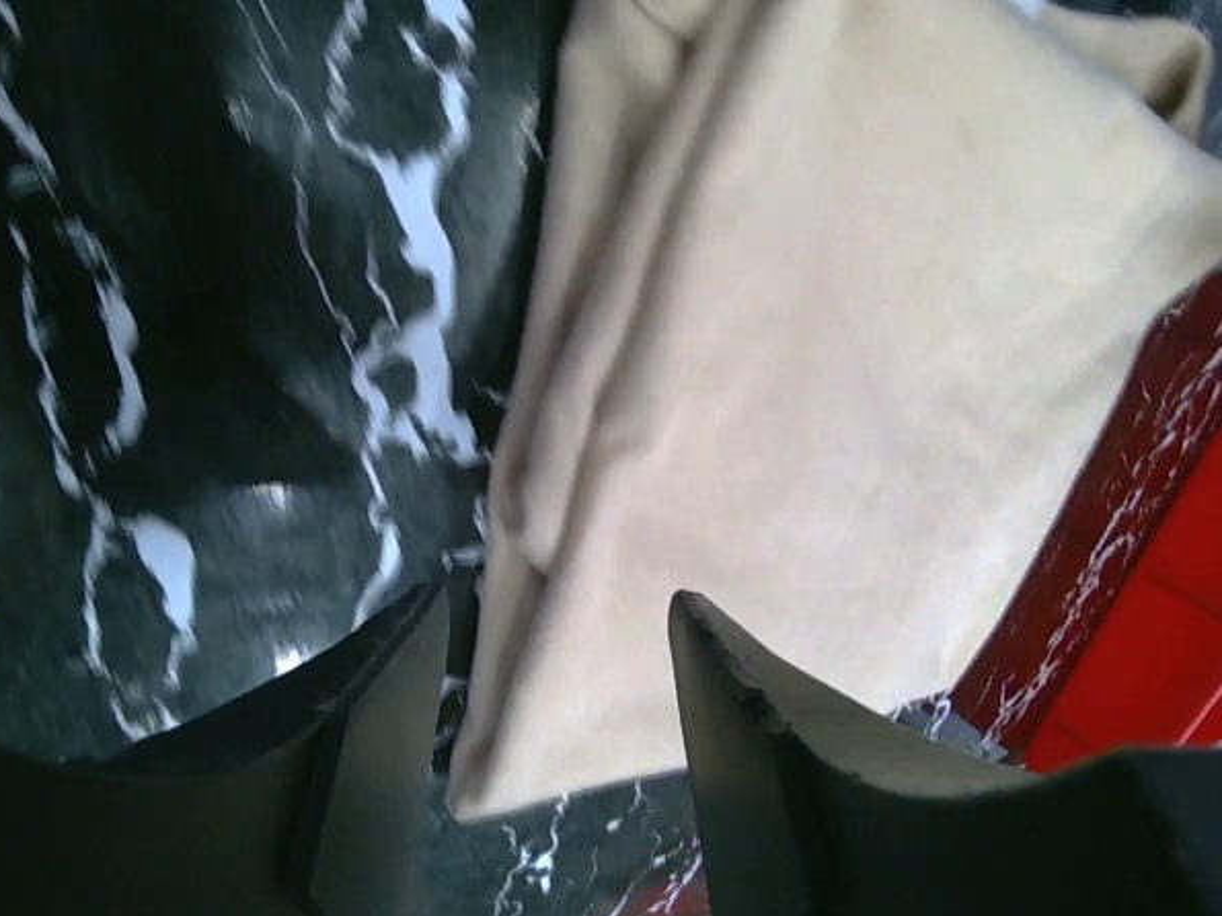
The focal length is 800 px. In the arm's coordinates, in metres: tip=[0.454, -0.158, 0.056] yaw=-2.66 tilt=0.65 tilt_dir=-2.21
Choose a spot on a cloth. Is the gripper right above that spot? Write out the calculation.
Cloth: at (863, 251)
Where the gripper would land: (455, 499)
Error right in the image ≈ 0.090 m
Error up in the image ≈ 0.047 m
Image right, in the arm's axes = (cos(yaw), sin(yaw)) = (cos(-2.66), sin(-2.66)) = (-0.886, -0.463)
Image up, in the arm's axes = (-sin(yaw), cos(yaw)) = (0.463, -0.886)
Move = error right × image right + error up × image up = 0.090 × (-0.886, -0.463) + 0.047 × (0.463, -0.886) = (-0.058, -0.083) m
New position = tip + move = (0.454, -0.158) + (-0.058, -0.083) = (0.396, -0.241) m
Distance to move = √((-0.058)² + (-0.083)²) = 0.101 m
Lined up (within 0.02 m)? 0.101 ≥ 0.02, so no
